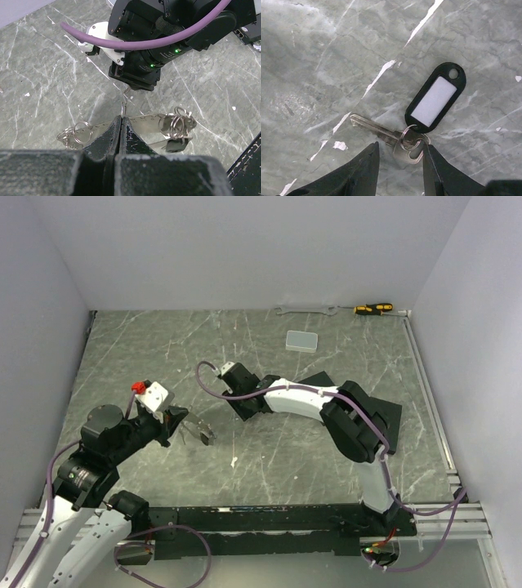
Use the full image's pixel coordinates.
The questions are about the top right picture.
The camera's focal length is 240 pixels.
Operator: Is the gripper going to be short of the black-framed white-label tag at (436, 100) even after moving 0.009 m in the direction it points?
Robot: Yes
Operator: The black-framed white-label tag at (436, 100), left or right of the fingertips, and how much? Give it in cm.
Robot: 2 cm right
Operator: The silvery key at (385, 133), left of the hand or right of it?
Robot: Left
